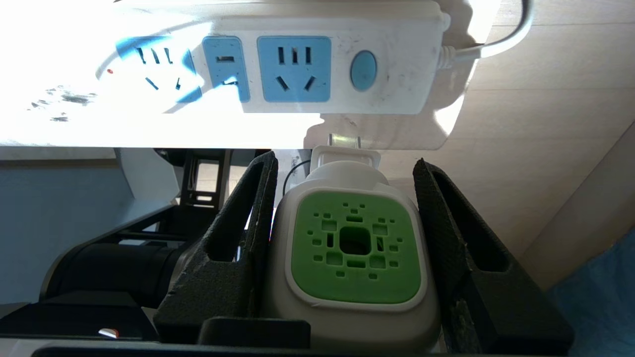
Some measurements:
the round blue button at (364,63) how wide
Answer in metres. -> 0.013 metres
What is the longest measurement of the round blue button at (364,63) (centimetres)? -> 2.0 centimetres
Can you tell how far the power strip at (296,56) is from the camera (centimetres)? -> 15.4 centimetres
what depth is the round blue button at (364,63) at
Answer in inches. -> 6.2 inches
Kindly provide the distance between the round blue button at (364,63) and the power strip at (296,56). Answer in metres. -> 0.034 metres
